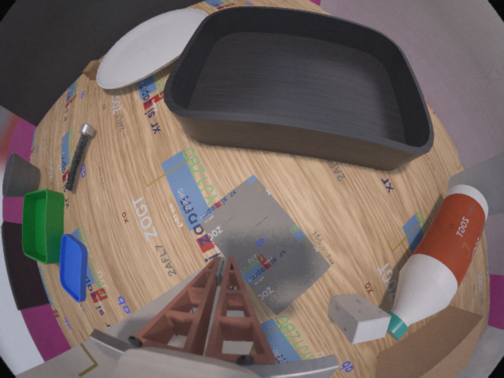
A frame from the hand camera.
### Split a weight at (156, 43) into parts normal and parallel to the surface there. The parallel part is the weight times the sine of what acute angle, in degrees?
0°

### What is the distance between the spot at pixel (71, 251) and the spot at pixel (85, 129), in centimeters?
17 cm

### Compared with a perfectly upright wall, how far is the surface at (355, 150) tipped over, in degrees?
0°

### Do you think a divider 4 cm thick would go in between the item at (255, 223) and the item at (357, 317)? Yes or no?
no

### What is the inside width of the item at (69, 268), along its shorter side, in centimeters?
5 cm

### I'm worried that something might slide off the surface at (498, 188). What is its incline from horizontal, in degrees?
90°

